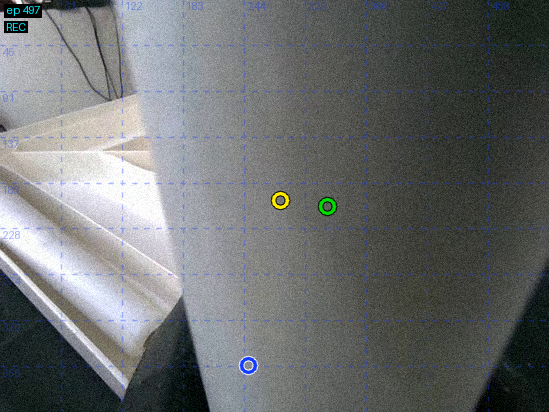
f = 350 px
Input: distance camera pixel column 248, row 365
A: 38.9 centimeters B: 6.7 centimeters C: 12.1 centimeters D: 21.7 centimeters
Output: B
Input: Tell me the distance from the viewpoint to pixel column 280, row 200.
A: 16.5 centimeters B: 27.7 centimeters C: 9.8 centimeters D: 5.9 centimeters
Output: D
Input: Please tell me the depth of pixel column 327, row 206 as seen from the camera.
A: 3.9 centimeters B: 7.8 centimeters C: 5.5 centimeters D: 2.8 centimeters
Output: C
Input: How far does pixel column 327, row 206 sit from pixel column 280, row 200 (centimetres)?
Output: 0.8 centimeters
